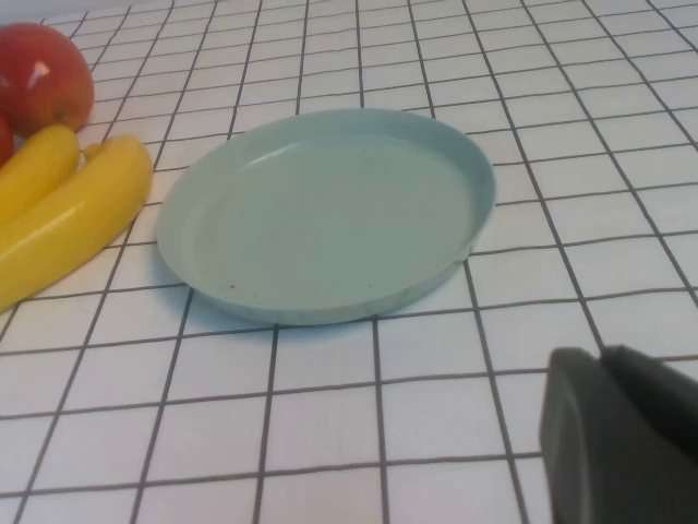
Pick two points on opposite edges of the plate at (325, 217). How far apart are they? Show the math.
True size ≈ 19.1 cm
Opposite edges: (159, 245), (494, 189)
Apparent size = √((494 − 159)² + (245 − 189)²) = 340 px
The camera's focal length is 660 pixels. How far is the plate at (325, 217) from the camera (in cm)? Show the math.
Distance from the camera = focal length × true size ÷ apparent size = 660 × 19.1 ÷ 340 = 37.1 cm
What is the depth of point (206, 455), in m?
0.286
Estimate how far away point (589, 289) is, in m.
0.331
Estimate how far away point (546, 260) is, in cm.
35.1
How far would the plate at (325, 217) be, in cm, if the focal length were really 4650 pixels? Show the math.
Distance from the camera = focal length × true size ÷ apparent size = 4650 × 19.1 ÷ 340 = 261.2 cm
